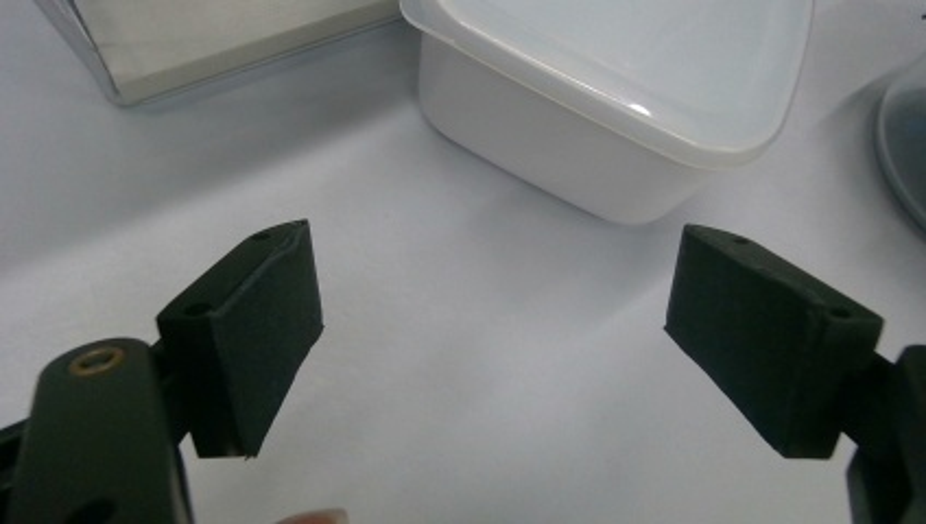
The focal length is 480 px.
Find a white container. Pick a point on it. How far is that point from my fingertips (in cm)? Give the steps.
Where the fingertips would meet: at (484, 241), depth ≈ 10.8 cm
White container: at (612, 99), depth ≈ 13.7 cm
Ahead = object depth − fingertip depth = 13.7 − 10.8 = 2.9 cm
Right of the fingertips ≈ 3.9 cm
Down from the fingertips ≈ -4.3 cm
Straight-line distance = √(ahead² + right² + down²) = √(2.9² + 3.9² + (-4.3)²) = 6.5 cm
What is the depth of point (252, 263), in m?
0.08
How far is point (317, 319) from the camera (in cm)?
10.5
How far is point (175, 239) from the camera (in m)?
0.16
